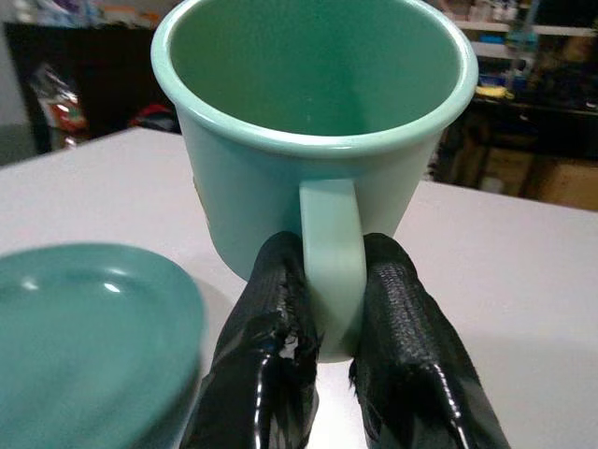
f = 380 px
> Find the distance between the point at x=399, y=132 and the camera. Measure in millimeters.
79 millimeters.
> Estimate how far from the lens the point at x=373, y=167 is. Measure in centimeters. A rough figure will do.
8 centimeters.
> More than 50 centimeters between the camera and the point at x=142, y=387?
No.
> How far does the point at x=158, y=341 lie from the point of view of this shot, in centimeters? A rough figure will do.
26 centimeters.
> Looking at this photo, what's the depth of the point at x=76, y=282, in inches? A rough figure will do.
12 inches.
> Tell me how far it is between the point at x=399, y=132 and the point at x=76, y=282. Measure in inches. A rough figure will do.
12 inches.
